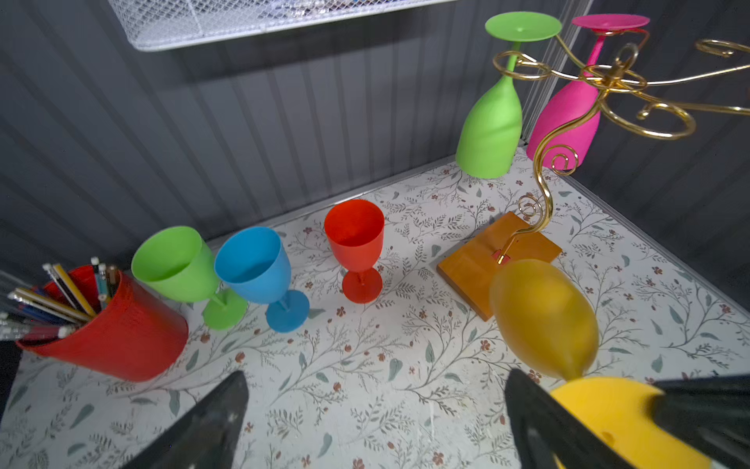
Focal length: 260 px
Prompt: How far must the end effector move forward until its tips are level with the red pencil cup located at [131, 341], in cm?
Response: Approx. 19.5 centimetres.

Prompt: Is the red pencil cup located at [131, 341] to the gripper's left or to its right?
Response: Left.

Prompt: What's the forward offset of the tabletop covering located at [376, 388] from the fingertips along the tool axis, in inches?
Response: Approx. 7.6 inches.

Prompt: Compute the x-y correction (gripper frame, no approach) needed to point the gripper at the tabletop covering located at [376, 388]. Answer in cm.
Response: Right by 0.5 centimetres / down by 27.9 centimetres.

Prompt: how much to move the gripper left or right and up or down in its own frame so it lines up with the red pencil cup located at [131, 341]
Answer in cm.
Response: Left by 32.1 centimetres / down by 18.6 centimetres.

